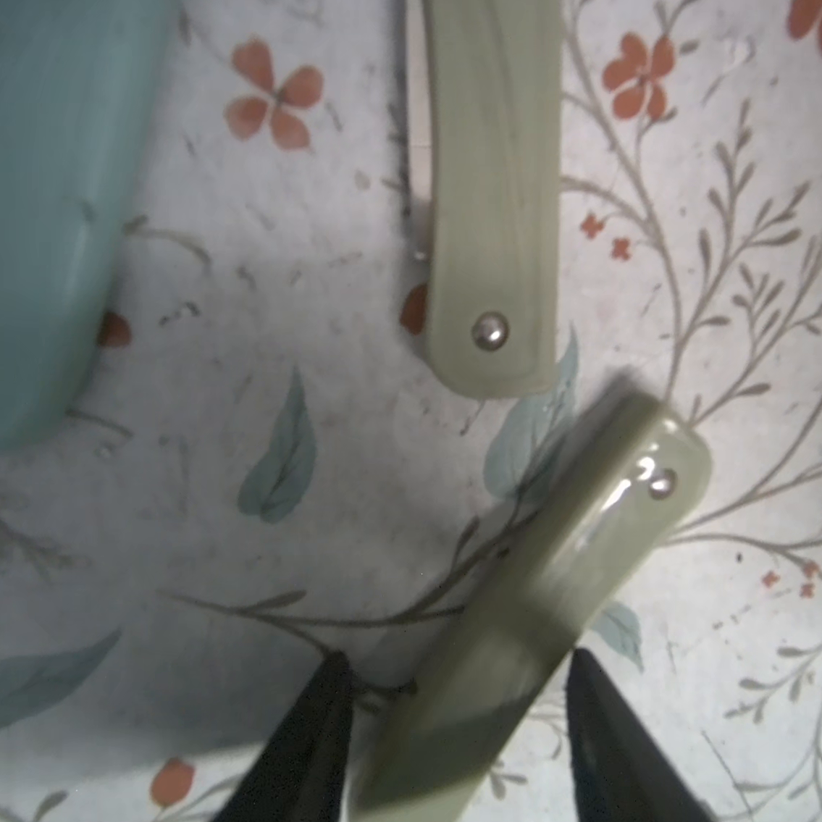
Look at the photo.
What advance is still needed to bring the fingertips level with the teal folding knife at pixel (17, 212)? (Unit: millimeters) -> Roughly 8 millimeters.
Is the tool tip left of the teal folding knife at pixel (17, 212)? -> No.
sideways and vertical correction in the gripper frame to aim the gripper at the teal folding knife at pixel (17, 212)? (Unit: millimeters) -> Left 60 millimeters, then up 79 millimeters.
